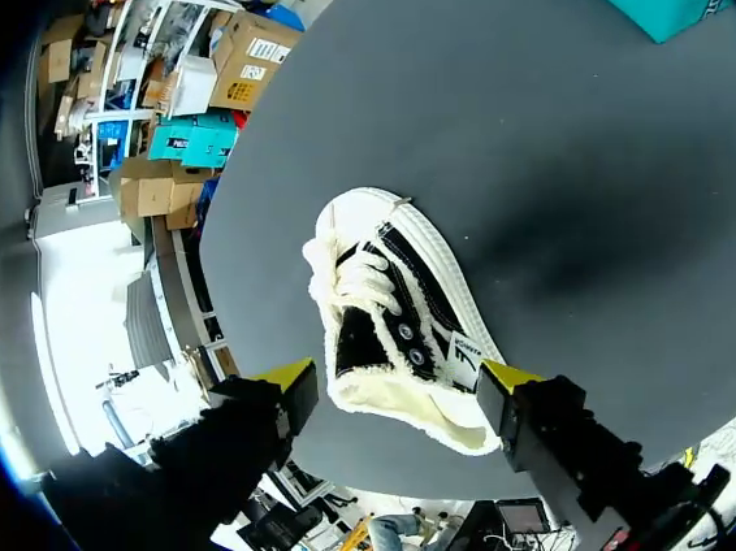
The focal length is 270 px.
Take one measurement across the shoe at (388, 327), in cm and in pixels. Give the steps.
True size ≈ 12.2 cm
Edges: (324, 339), (477, 311)
Apparent size = sqrt((477 - 324)^2 + (339 - 311)^2) = 156 px
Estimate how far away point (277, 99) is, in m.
0.34
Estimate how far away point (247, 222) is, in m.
0.42
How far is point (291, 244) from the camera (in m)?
0.35
